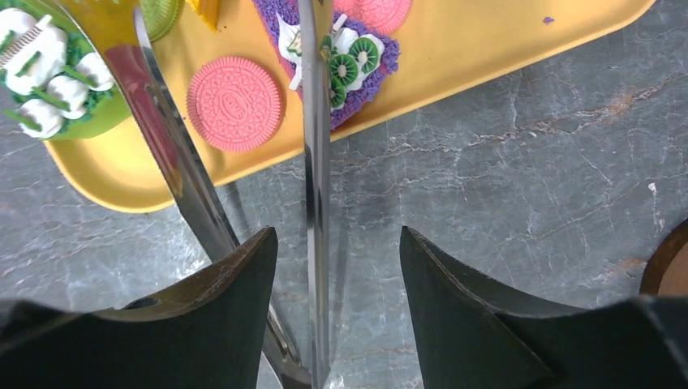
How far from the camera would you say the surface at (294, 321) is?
8 inches
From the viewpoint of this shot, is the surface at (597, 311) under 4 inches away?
Yes
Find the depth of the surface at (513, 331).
2 inches
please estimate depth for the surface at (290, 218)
7 inches
